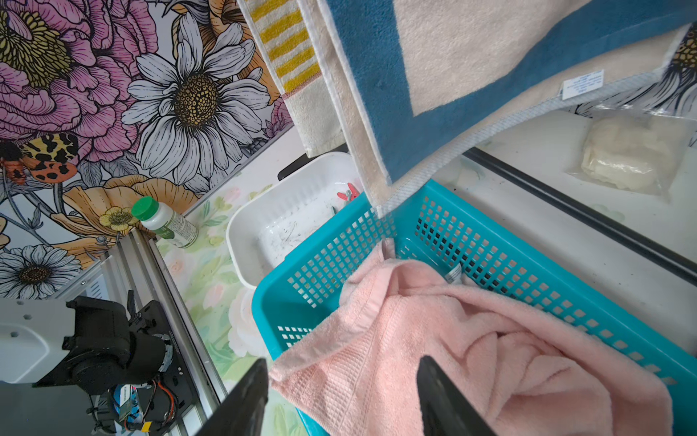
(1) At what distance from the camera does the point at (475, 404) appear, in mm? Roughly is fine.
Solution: about 200 mm
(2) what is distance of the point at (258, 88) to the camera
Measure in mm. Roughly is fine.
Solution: about 570 mm
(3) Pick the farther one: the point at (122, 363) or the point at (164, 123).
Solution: the point at (164, 123)
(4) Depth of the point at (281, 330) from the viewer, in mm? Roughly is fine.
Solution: about 275 mm
